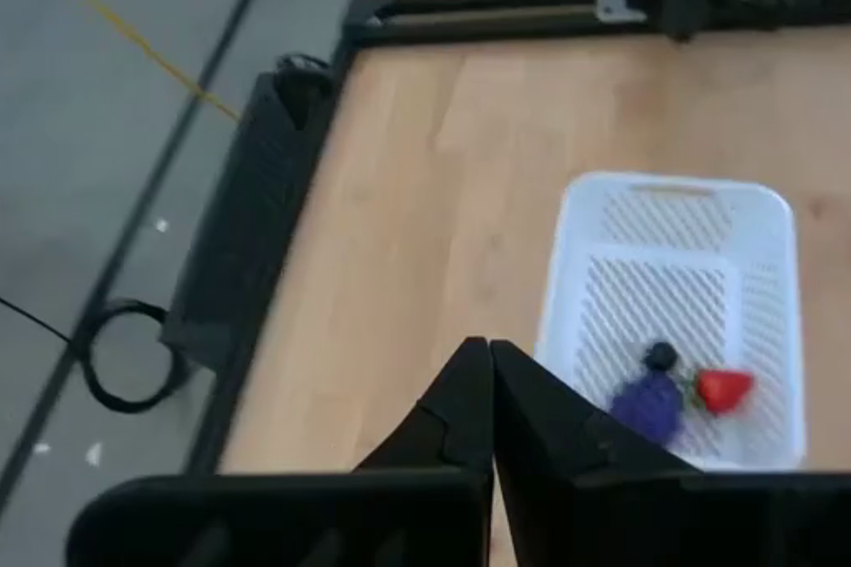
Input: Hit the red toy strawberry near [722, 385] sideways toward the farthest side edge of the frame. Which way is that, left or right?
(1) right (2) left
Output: (2)
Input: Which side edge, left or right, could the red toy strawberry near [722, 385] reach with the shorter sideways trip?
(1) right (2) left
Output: (1)
